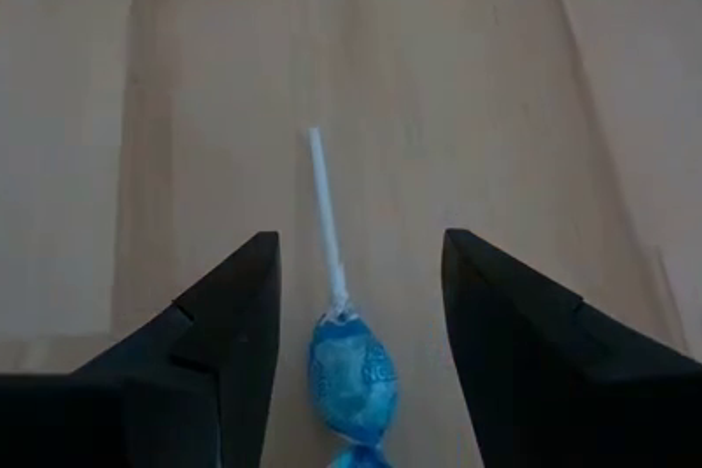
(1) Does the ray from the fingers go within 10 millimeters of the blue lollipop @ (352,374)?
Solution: no
